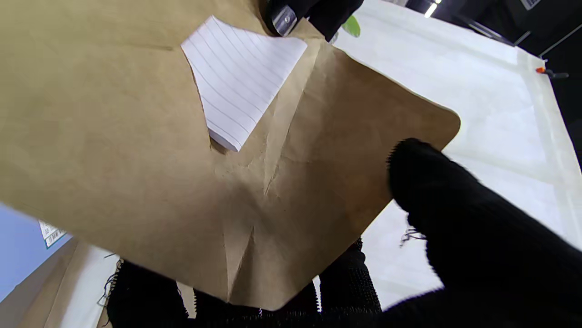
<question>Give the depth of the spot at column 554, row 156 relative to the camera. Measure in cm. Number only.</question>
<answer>70</answer>
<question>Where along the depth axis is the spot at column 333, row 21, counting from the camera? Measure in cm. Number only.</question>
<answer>18</answer>
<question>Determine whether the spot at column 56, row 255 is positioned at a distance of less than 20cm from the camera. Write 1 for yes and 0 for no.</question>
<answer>0</answer>
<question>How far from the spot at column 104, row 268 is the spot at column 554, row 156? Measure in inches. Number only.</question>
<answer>45</answer>
